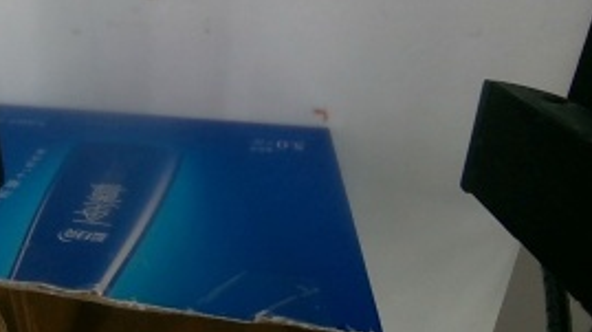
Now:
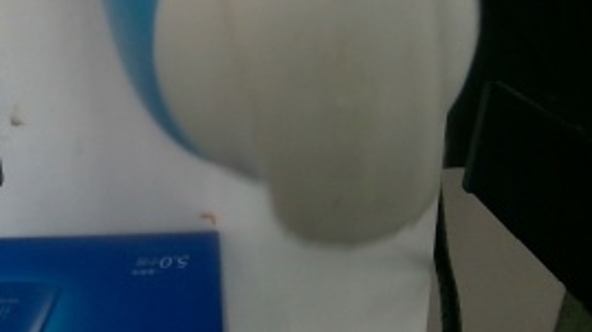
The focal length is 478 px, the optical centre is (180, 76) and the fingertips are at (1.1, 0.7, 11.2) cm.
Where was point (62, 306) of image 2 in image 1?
[186, 171]
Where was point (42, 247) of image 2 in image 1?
[158, 122]
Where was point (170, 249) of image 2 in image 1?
[285, 135]
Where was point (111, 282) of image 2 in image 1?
[230, 155]
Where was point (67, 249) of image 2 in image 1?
[182, 126]
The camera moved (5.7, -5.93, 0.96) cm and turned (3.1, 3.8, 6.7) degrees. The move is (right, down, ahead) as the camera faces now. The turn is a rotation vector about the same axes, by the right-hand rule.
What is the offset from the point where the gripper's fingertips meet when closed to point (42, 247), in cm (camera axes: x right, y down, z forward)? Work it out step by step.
In image 1: (158, 122)
Lens distortion: small
Corrected for the turn = (158, 122) rotated by (-3.1, -3.8, -6.7) degrees = (133, 153)
Parallax in y = 153 - 247 = -94 px
Pixels from centre = 153 - 76 = 77 px
Depth = (focal length * move down - pixels from centre * move ahead) / parallax = (478 * (-5.93) - 77 * 0.96) / (-94) = (-2834.54 - 73.92) / (-94) = -2908.46 / (-94) = 30.9 cm
Right of the camera = (x - centre x) * depth / focal length = (42 - 180) * 30.9 / 478 = -8.9 cm
Down from the camera = (y - centre y) * depth / focal length = (247 - 76) * 30.9 / 478 = 11.1 cm
Offset = (right, down, depth) - fingertips = (-8.9, 11.1, 30.9) - (1.1, 0.7, 11.2) = (-10.0, 10.4, 19.7) cm
Between the fingers? no
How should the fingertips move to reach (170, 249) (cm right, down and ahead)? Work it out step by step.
In image 1: (285, 135)
Lens distortion: small
Corrected for the turn = (285, 135) rotated by (-3.1, -3.8, -6.7) degrees = (261, 150)
Parallax in y = 150 - 249 = -99 px
Pixels from centre = 150 - 76 = 74 px
Depth = (focal length * move down - pixels from centre * move ahead) / parallax = (478 * (-5.93) - 74 * 0.96) / (-99) = (-2834.54 - 71.04) / (-99) = -2905.58 / (-99) = 29.3 cm
Right of the camera = (x - centre x) * depth / focal length = (170 - 180) * 29.3 / 478 = -0.6 cm
Down from the camera = (y - centre y) * depth / focal length = (249 - 76) * 29.3 / 478 = 10.6 cm
Offset = (right, down, depth) - fingertips = (-0.6, 10.6, 29.3) - (1.1, 0.7, 11.2) = (-1.7, 9.9, 18.1) cm
Between the fingers? no
